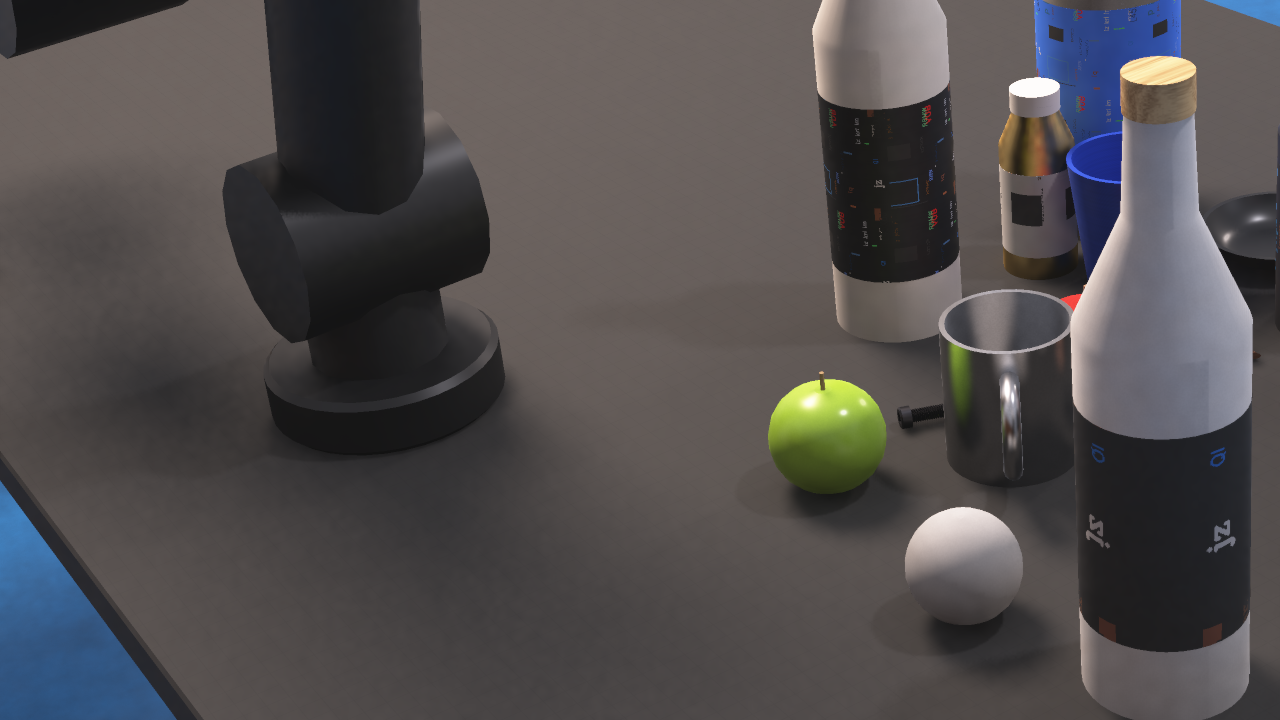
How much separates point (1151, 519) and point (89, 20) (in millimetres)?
739

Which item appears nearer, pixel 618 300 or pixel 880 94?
pixel 880 94

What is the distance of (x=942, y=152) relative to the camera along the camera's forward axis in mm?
1359

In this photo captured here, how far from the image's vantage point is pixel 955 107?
169.6 centimetres

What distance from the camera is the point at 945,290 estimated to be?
1.398 metres

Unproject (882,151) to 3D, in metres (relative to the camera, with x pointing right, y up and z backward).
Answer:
(0.138, 0.118, -1.344)

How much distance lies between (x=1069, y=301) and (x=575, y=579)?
316 millimetres

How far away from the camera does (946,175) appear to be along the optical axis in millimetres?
1368

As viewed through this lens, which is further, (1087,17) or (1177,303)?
(1087,17)

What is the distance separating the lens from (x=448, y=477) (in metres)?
1.327

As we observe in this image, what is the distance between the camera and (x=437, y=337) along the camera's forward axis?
137.9cm

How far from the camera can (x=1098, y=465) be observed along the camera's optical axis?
1019mm

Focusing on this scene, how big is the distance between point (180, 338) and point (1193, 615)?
2.399 feet

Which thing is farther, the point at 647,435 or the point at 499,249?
the point at 499,249

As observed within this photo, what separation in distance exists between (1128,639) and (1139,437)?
10.6cm

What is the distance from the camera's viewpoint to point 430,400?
1.347 metres

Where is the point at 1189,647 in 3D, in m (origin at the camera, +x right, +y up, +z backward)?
(0.243, -0.127, -1.045)
